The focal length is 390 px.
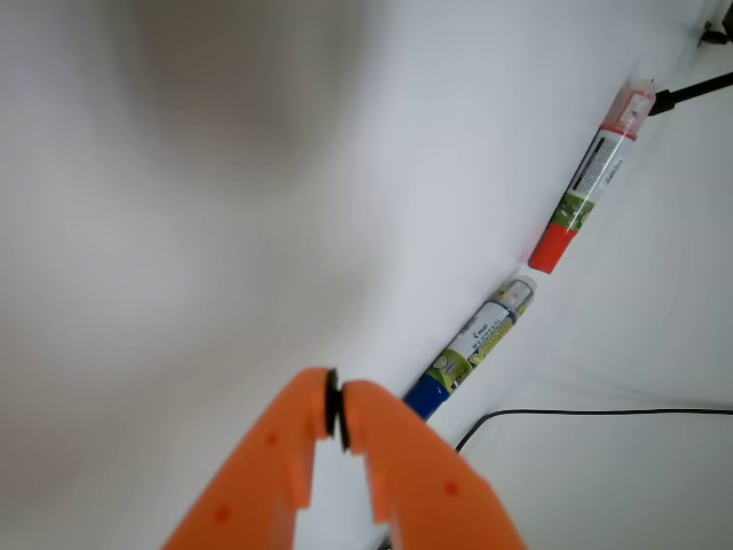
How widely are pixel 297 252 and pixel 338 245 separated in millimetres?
15

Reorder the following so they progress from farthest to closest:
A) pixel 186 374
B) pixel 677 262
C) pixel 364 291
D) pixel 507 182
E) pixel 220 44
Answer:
pixel 677 262, pixel 507 182, pixel 364 291, pixel 186 374, pixel 220 44

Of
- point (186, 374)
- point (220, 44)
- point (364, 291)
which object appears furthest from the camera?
point (364, 291)

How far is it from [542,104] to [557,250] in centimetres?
13.0

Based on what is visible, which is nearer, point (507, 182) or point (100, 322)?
point (100, 322)

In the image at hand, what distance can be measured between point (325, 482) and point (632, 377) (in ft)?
1.784

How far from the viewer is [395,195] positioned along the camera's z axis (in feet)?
0.395

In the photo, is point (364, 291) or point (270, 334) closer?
point (270, 334)

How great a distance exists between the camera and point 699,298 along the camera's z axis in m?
0.487

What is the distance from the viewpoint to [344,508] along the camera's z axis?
0.872ft

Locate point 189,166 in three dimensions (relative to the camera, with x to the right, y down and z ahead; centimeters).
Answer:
(-3.4, -2.1, 7.0)

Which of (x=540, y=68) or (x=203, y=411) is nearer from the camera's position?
(x=203, y=411)

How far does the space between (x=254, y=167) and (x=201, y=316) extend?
1.41 inches

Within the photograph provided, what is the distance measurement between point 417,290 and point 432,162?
0.194 feet

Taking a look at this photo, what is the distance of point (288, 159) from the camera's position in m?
0.085

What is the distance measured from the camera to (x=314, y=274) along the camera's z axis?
0.111m

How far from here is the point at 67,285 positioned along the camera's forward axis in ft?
0.214

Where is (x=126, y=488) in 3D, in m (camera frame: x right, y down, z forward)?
(-0.064, 0.052, 0.099)

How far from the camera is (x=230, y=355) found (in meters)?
0.102

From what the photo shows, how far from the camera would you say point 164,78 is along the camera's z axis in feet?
0.200

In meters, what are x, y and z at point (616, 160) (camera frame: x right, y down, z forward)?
(0.148, -0.076, 0.245)

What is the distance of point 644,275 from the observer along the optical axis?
51.6cm

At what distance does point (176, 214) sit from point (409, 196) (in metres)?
0.073
